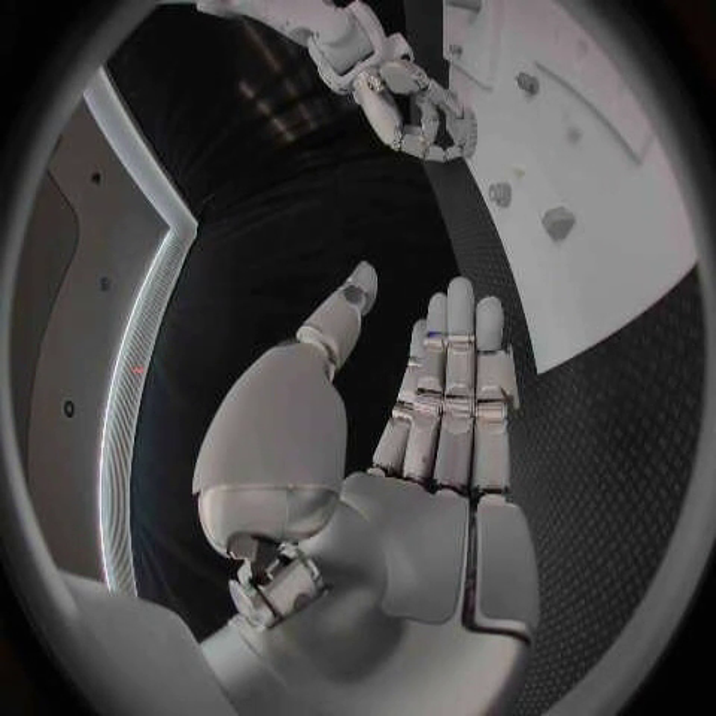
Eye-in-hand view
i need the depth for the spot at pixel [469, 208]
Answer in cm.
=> 28.6cm
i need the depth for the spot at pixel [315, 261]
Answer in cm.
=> 97.6cm
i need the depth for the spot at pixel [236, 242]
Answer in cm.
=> 122.4cm
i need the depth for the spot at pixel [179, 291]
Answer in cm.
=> 123.4cm
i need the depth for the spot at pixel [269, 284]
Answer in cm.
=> 100.1cm
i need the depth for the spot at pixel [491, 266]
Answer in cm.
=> 24.8cm
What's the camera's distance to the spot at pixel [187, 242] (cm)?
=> 133.5cm
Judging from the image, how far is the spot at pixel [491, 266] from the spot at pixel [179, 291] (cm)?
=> 195.6cm
